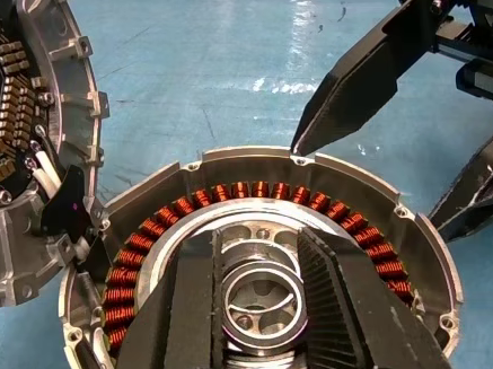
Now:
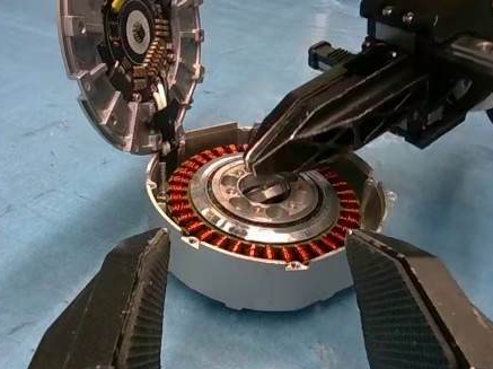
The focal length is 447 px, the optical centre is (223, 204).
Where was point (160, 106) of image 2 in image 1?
[51, 190]
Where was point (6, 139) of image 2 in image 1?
out of view
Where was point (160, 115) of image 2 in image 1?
[55, 206]
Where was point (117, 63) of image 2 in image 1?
out of view
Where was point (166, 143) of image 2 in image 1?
[79, 242]
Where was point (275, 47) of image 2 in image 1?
[190, 14]
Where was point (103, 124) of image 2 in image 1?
out of view
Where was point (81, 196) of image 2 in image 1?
out of view
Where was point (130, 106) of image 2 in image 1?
out of view
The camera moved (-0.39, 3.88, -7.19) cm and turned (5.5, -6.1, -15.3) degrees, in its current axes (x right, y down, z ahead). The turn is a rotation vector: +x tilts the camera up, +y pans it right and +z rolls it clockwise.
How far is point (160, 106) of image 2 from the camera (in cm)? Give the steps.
Match in image 1: (51, 190)
Lens distortion: small
With the camera's turn undone = (51, 190) rotated by (-5.5, 6.1, 15.3) degrees = (107, 195)
Shift in y = 195 − 106 = 89 px
Pixels from centre = 195 − 204 = -9 px
Depth = (focal length × move down − pixels from centre × move ahead) / shift = (447 × 3.88 − (-9) × (-7.19)) / 89 = (1734.36 − 64.71) / 89 = 1669.65 / 89 = 18.8 cm
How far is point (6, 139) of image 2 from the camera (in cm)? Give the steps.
Match in image 1: out of view, so can't triangulate
Estimated depth ≈ 24.1 cm
